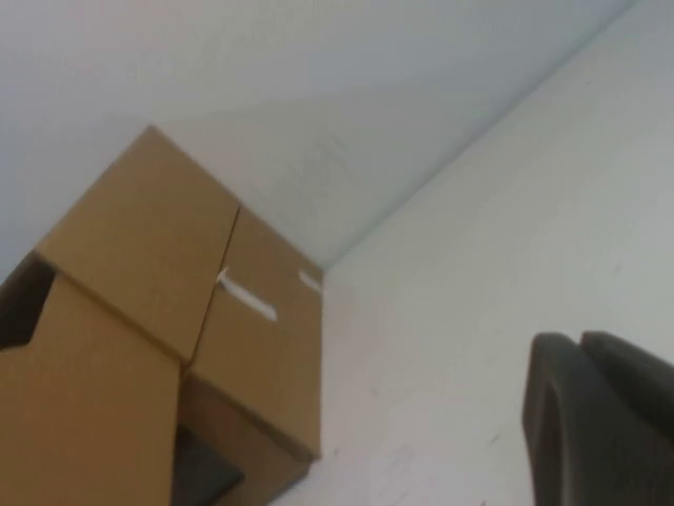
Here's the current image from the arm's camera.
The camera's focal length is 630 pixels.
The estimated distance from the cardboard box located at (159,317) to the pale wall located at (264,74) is 31 centimeters.
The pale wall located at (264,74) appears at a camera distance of 66 centimeters.
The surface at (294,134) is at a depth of 69 centimeters.
